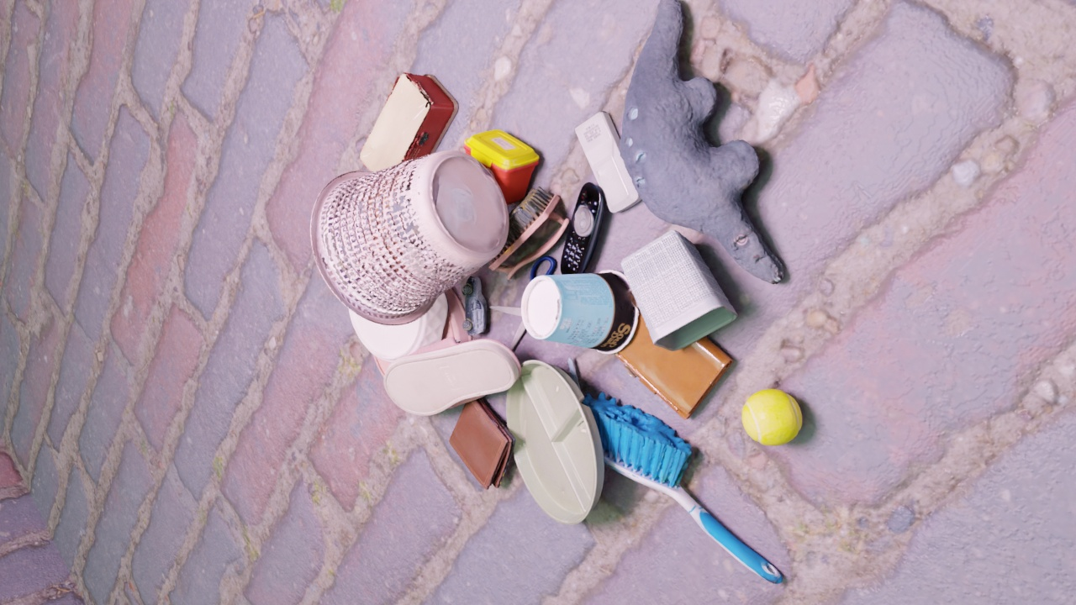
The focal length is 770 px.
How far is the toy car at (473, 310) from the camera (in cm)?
115.5
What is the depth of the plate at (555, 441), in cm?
106.2
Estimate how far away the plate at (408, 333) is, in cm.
122.3
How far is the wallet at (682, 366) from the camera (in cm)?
96.8
